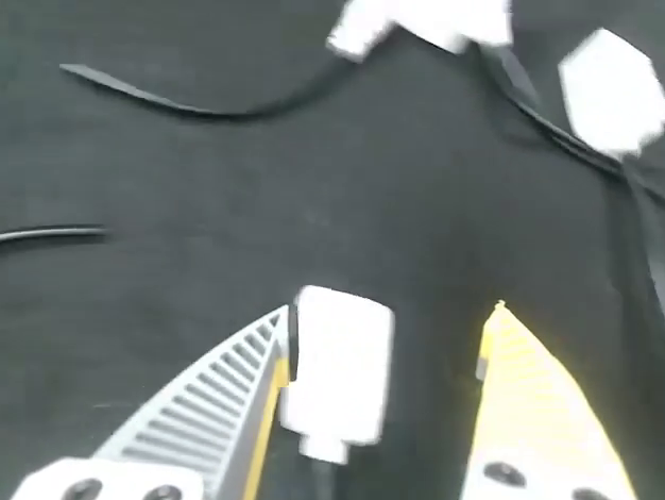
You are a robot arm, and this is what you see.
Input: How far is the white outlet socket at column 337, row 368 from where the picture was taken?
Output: Roughly 6.7 in.
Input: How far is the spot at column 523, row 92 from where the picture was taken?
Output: Roughly 10.1 in.
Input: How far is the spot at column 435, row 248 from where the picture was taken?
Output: Roughly 8.5 in.
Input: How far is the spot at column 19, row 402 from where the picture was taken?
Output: Roughly 6.3 in.
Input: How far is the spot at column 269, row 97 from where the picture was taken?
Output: Roughly 8.5 in.
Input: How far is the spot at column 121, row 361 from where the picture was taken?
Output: Roughly 6.7 in.
